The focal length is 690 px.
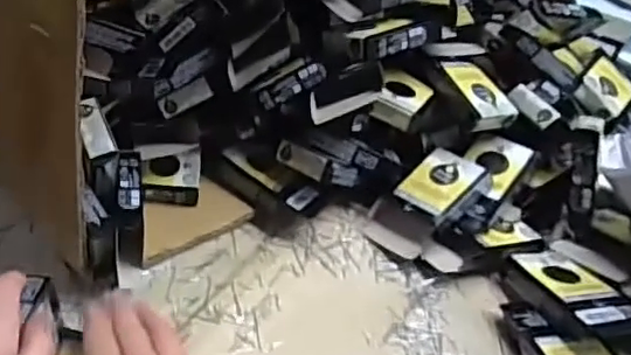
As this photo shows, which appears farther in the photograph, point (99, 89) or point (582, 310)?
point (582, 310)

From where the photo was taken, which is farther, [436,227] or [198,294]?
[436,227]

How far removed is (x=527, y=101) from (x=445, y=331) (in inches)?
8.52

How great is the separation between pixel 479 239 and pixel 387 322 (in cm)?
10.8

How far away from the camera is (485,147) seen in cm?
63.6

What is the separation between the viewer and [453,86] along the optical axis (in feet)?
1.96

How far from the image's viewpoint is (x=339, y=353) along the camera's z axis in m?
0.50

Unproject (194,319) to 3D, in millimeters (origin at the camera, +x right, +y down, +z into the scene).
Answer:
(-88, 99, 498)

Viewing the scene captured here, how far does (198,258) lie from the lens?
1.784 feet

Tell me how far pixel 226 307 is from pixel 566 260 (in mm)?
263

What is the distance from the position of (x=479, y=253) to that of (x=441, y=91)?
136 millimetres

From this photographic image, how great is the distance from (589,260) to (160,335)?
340 millimetres

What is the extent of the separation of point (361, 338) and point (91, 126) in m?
0.24

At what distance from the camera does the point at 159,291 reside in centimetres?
51.0

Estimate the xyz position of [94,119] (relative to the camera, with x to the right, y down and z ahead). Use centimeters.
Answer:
(-15.3, -3.9, 45.5)

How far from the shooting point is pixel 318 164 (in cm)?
56.1

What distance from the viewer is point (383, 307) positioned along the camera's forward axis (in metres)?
0.55

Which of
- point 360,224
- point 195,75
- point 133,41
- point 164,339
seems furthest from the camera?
point 360,224

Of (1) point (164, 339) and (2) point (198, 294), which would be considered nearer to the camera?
(1) point (164, 339)

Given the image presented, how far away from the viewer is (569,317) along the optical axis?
544 mm

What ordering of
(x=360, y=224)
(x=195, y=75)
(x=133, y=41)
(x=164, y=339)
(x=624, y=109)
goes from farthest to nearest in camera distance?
(x=624, y=109) > (x=360, y=224) > (x=195, y=75) > (x=133, y=41) > (x=164, y=339)

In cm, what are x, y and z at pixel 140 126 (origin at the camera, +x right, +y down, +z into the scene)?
(-15.4, -4.5, 58.7)

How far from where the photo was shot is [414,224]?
1.915ft
